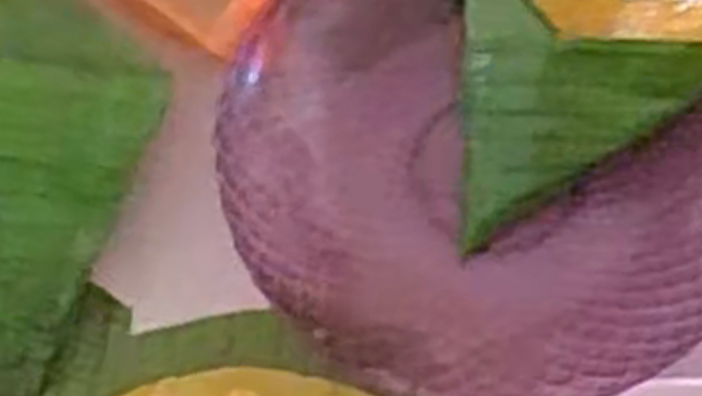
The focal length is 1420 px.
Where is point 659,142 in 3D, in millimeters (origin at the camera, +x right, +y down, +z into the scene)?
(120, -22, 547)

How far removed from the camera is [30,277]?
54.9 centimetres

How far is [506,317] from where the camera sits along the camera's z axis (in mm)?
526

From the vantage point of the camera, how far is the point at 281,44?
542 mm

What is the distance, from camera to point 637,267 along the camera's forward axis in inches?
20.77

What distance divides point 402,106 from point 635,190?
0.320ft

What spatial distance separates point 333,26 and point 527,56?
0.245 feet

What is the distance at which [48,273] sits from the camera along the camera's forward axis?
0.550 metres

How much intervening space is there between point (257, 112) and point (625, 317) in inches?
6.17

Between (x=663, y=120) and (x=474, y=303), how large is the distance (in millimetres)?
98

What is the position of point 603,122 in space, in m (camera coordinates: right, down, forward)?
(0.094, -0.028, 0.526)

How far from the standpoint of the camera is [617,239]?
53.5 centimetres

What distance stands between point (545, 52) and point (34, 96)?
193 millimetres

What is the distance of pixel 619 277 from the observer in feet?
1.731

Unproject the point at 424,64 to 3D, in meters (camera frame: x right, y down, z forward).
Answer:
(0.030, -0.053, 0.570)

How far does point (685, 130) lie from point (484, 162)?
3.22 inches

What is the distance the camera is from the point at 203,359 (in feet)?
1.817

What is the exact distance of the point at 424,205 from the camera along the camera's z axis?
1.814 ft
